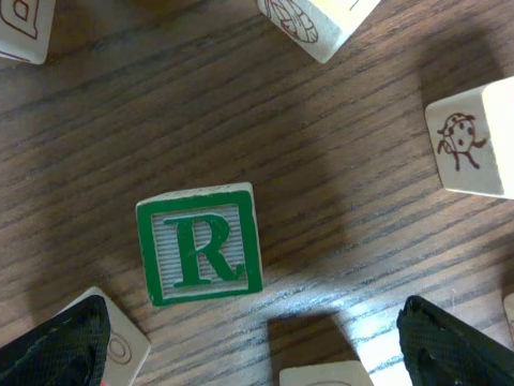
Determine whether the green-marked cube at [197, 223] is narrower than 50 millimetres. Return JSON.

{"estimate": true}

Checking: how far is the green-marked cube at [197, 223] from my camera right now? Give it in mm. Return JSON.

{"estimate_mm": 88}

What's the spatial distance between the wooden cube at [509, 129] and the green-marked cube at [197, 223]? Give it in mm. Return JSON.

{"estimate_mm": 82}

